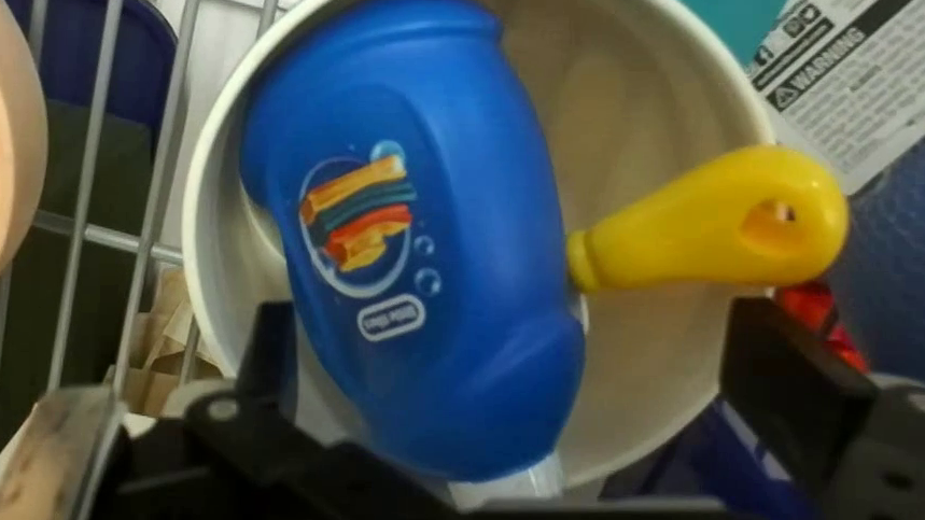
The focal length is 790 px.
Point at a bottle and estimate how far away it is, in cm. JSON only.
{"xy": [438, 213], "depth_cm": 15.7}
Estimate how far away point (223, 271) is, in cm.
19.0
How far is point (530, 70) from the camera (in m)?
0.189
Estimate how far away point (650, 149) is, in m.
0.183
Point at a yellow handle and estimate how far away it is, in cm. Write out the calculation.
Position in the image: (708, 226)
Edges: (705, 162), (710, 283)
Span in the image = √((710 - 705)² + (283 - 162)²) = 121 px
True span ≈ 2.4 cm
Depth = focal length · true span / span in the image = 790 · 2.4 / 121 = 15.7 cm
